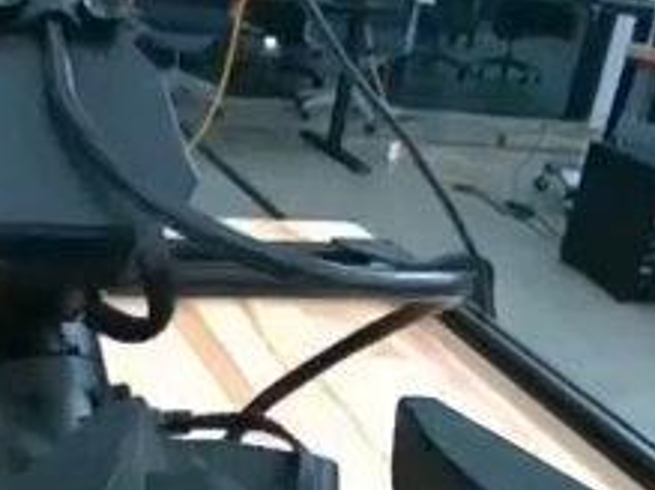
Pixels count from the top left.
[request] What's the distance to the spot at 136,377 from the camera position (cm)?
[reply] 57.1cm
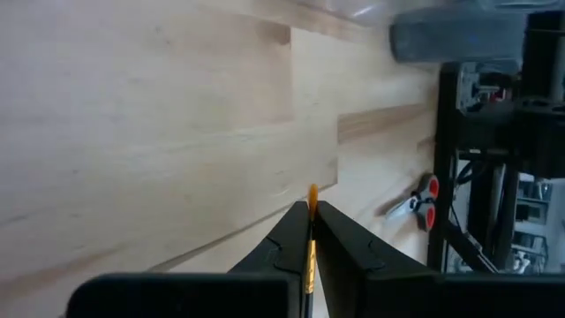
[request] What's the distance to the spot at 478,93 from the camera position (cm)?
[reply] 39.2cm
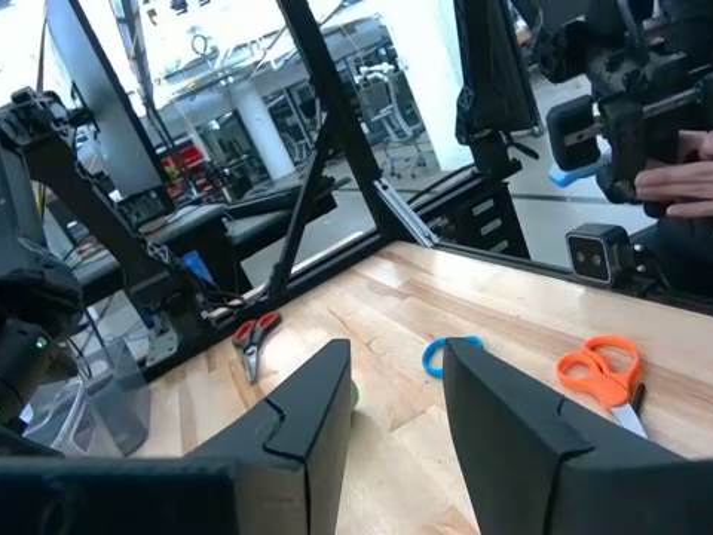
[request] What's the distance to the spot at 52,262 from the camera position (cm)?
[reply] 38.7cm
